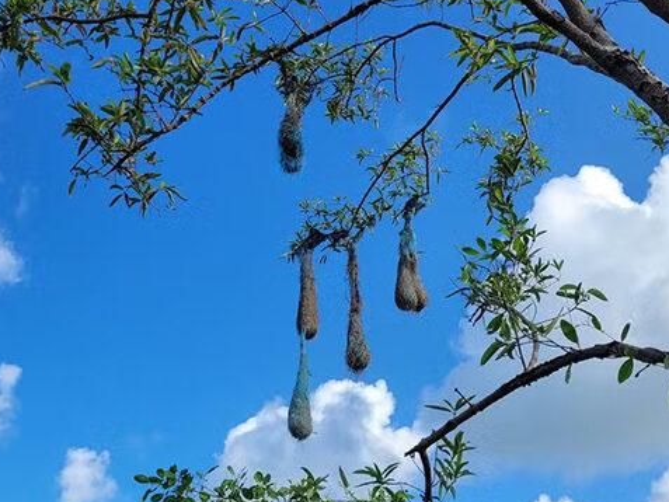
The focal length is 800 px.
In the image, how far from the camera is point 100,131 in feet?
7.17

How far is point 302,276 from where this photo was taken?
450cm

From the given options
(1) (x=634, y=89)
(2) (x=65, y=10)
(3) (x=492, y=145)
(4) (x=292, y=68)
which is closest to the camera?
(1) (x=634, y=89)

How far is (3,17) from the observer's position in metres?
2.32

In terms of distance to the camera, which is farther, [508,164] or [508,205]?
[508,164]

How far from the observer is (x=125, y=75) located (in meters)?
2.45

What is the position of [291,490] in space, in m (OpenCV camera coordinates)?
(-0.13, 0.71, 2.35)

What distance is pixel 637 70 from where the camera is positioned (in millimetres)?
1908

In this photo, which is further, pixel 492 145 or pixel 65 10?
pixel 492 145

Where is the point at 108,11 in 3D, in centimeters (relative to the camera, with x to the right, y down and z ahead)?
(-79, -84, 282)

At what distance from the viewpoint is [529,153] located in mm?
3329

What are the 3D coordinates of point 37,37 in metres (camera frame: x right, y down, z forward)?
(-0.90, -0.65, 2.45)

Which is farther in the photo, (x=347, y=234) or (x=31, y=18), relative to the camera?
(x=347, y=234)

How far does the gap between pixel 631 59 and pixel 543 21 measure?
0.23m

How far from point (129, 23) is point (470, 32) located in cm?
109

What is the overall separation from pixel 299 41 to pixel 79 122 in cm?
67

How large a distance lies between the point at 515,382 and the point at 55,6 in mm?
1958

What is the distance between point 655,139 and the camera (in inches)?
165

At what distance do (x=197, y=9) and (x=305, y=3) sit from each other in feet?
1.57

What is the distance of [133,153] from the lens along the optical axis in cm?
227

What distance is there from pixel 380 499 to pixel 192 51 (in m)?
1.37

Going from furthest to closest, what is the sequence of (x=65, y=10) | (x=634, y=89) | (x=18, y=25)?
1. (x=65, y=10)
2. (x=18, y=25)
3. (x=634, y=89)

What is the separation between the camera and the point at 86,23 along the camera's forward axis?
2.31m
